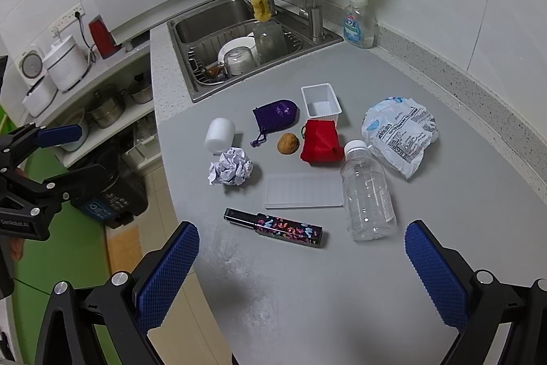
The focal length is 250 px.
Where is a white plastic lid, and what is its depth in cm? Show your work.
Position in the image: (303, 192)
Edges: (265, 192), (341, 189)
Apparent span = sqrt((341 - 265)**2 + (192 - 189)**2) = 76 px
Real span ~ 10.5 cm
Distance = focal length * real span / apparent span = 250 * 10.5 / 76 = 34.5 cm
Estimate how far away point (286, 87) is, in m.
0.479
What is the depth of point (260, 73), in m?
0.520
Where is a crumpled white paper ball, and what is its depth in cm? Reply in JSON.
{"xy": [232, 167], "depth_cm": 32.5}
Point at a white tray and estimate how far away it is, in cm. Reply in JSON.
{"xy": [321, 102], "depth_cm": 44.2}
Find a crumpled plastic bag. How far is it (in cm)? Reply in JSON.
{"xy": [399, 132], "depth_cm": 31.4}
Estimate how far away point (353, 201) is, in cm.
30.0
